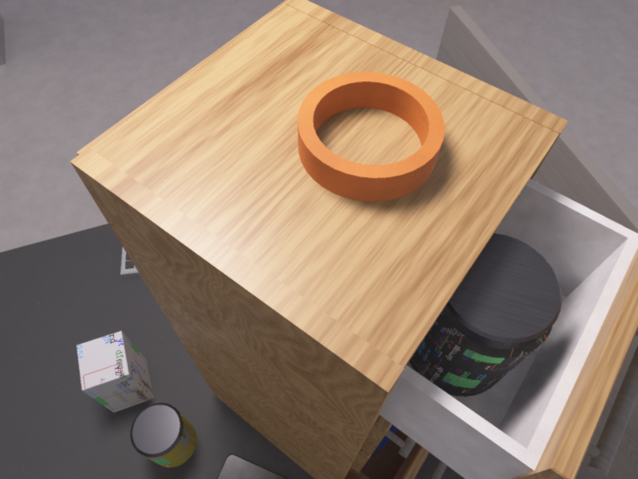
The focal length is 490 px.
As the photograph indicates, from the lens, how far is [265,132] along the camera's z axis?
0.34 metres

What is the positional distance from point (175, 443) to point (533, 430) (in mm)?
545

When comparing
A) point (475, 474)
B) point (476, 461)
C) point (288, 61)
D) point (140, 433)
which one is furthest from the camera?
point (140, 433)

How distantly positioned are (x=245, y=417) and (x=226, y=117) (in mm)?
565

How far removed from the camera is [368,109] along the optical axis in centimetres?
35.8

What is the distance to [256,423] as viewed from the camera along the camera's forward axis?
0.73 metres

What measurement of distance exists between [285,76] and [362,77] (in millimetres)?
68

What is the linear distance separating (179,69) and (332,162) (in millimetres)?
2346

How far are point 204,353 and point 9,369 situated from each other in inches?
19.82

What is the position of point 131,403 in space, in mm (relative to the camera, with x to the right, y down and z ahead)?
(-309, 270, 802)

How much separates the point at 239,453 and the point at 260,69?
0.62 m

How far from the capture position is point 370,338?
0.866 ft

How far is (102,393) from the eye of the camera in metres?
0.73

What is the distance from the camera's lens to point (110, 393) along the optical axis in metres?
0.74

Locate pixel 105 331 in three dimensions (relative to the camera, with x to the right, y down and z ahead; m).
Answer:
(-0.386, 0.167, 0.882)

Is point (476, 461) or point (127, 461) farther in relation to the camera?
point (127, 461)

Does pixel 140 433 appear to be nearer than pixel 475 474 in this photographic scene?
No

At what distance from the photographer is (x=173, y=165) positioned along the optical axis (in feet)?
1.07

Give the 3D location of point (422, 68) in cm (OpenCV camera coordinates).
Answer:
(8.1, -13.5, 38.3)

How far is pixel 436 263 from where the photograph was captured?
290mm

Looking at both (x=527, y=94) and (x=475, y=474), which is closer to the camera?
(x=475, y=474)

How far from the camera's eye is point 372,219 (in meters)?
0.31

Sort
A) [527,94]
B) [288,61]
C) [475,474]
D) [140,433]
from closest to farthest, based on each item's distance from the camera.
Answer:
[475,474] < [288,61] < [140,433] < [527,94]
